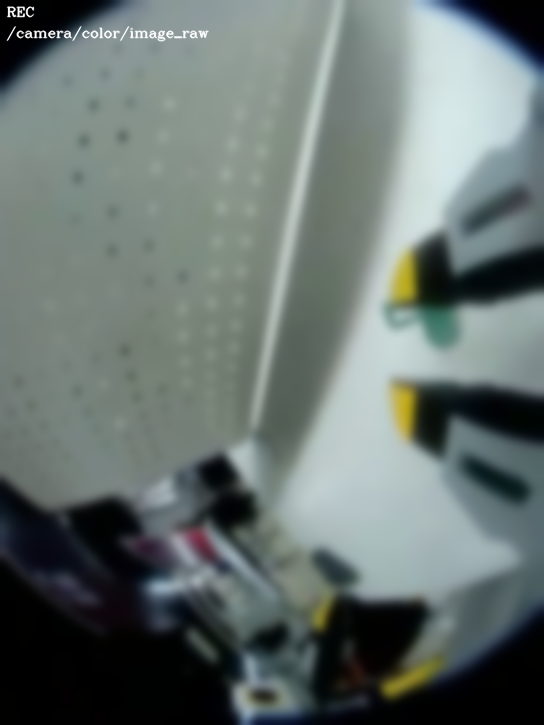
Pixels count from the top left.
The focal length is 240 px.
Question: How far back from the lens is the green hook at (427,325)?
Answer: 12.9 cm

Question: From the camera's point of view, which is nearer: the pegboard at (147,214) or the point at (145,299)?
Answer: The pegboard at (147,214)

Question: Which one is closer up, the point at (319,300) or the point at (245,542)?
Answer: The point at (319,300)

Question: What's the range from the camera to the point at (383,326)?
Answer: 15.8 cm

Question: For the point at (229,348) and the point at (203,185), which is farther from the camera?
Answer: The point at (229,348)

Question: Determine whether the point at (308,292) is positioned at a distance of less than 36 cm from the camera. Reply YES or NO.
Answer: YES

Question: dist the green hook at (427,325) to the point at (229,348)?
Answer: 17.2 cm

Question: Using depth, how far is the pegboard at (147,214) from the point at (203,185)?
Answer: 4.2 cm

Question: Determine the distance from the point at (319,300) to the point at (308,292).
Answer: 1.3 cm

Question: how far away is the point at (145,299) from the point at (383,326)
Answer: 16.9 cm

